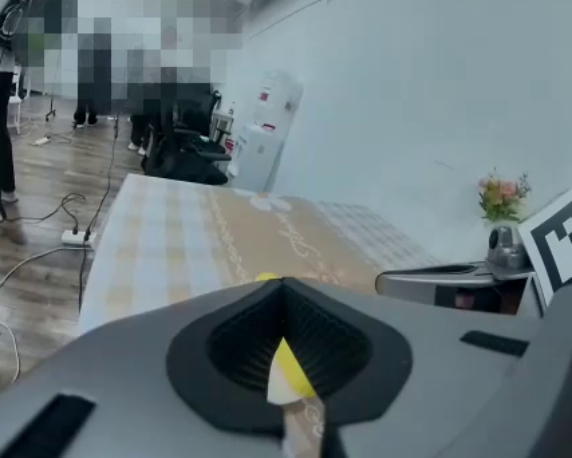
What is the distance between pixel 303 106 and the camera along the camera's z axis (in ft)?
4.13

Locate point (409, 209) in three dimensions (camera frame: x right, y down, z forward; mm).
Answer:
(482, -57, 732)

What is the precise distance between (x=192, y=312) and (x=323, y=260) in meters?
0.35

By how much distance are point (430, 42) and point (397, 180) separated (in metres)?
0.66

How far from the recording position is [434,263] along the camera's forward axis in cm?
56.7

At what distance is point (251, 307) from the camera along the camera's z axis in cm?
9.0

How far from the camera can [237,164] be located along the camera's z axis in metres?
1.45

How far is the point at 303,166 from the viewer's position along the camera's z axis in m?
1.27

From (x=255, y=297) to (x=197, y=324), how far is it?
3.2cm

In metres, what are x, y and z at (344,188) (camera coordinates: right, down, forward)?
(0.303, -0.201, 0.999)

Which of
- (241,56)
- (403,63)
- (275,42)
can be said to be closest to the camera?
(403,63)

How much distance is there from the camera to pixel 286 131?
55.85 inches

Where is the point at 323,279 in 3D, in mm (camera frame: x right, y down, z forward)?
(66, 90, 363)

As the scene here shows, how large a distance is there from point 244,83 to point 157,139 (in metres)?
1.90

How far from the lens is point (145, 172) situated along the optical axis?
1.09m

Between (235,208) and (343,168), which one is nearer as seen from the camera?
(235,208)

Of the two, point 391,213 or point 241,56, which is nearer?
point 391,213

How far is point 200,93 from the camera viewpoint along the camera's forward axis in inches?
70.48

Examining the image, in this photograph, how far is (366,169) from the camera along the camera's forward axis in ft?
2.92

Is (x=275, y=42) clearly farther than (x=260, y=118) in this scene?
Yes

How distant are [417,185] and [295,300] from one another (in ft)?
2.63

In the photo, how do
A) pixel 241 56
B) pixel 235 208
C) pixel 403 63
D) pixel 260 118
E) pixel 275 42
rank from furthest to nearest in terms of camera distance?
pixel 241 56
pixel 275 42
pixel 260 118
pixel 403 63
pixel 235 208

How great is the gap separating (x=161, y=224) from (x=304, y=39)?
1.84 meters
